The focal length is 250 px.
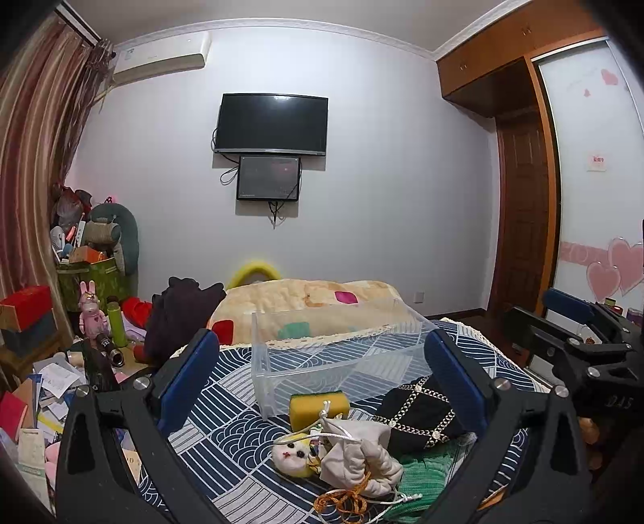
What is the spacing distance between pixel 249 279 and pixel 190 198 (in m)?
0.686

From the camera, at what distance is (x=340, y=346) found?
1.367 ft

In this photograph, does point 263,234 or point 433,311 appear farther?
point 433,311

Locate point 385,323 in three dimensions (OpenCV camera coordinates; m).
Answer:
(0.120, 0.117, 0.448)

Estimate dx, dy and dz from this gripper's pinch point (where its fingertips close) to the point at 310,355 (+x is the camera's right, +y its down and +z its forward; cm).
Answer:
(-2.0, 12.1, 25.7)

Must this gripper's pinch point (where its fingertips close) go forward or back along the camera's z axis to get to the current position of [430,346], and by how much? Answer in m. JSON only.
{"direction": "back", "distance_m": 0.032}

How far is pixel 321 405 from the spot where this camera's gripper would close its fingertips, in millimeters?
160

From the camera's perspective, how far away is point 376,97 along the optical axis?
1582 millimetres

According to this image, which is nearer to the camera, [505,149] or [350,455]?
[350,455]

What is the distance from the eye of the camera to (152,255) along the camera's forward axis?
1.445 metres

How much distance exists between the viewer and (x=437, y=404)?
0.646 ft

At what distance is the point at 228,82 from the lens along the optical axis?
1.338 metres

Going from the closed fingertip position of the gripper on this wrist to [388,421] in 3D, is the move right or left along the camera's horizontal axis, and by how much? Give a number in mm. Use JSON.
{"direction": "right", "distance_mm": 65}

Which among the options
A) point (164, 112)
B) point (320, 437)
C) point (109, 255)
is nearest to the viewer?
point (320, 437)

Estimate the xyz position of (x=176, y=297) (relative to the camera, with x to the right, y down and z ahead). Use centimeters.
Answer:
(-50.1, 12.5, 73.8)

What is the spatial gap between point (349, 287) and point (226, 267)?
97.4 cm

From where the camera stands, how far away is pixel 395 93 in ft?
5.264

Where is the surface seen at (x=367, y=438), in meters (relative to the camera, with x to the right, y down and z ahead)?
(0.033, 0.130, 0.145)

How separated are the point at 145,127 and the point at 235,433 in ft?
6.401

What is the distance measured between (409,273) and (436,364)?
1.921m

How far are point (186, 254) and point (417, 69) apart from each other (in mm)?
2435

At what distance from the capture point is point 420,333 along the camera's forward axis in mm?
361

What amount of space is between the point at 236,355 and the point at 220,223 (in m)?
1.323

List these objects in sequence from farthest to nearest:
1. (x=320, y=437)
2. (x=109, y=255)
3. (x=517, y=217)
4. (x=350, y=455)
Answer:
1. (x=517, y=217)
2. (x=109, y=255)
3. (x=320, y=437)
4. (x=350, y=455)

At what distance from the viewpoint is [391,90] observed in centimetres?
159.6

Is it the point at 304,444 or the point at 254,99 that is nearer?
the point at 304,444

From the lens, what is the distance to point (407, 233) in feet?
6.008
